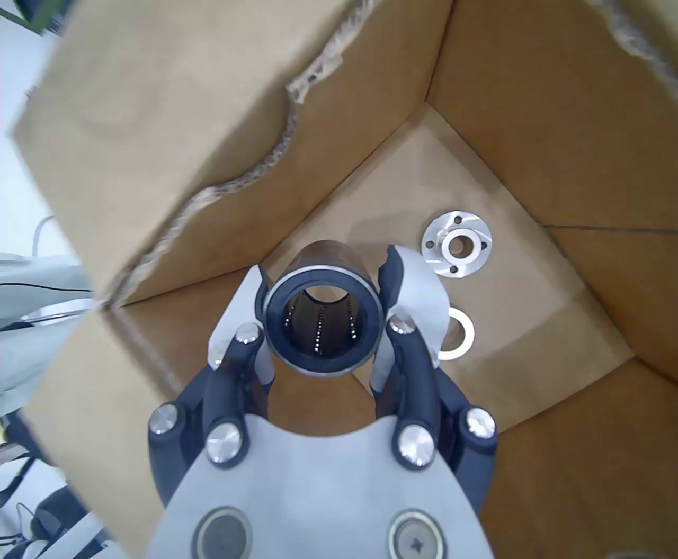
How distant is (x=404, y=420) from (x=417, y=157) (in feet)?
0.695

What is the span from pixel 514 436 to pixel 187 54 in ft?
1.168

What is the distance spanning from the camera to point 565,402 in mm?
216

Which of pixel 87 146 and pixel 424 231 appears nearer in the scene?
pixel 87 146

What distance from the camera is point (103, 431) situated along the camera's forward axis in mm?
138

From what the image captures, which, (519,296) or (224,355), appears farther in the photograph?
(519,296)

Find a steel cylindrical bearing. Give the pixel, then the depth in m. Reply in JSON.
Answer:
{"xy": [323, 324], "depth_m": 0.132}

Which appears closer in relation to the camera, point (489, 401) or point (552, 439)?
point (552, 439)

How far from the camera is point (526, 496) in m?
0.170

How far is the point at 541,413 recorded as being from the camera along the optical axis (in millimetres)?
224

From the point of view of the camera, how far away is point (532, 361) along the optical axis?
221 mm

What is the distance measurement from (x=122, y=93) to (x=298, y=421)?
0.215 m

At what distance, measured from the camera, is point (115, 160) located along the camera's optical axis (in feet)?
0.354

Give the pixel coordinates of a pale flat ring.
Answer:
(460, 334)

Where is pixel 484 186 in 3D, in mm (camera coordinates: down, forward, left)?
(-71, 203, -130)

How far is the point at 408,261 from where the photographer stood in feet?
0.342

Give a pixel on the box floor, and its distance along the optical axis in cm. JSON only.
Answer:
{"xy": [402, 190], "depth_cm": 22.1}

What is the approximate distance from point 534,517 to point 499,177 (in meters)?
0.251

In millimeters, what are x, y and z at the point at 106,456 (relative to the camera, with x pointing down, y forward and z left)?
(109, 140, 131)

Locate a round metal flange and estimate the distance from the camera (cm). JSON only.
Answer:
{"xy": [455, 249], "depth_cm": 22.0}

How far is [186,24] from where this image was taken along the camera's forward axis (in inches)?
3.53
